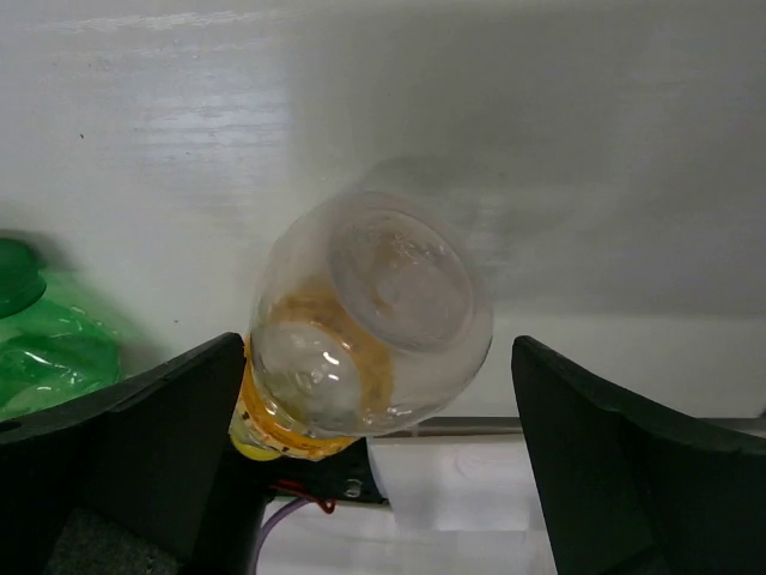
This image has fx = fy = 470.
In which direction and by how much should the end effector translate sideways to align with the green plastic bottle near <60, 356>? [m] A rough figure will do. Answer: 0.13 meters left
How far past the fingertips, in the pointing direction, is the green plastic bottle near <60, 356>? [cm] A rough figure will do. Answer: 2 centimeters
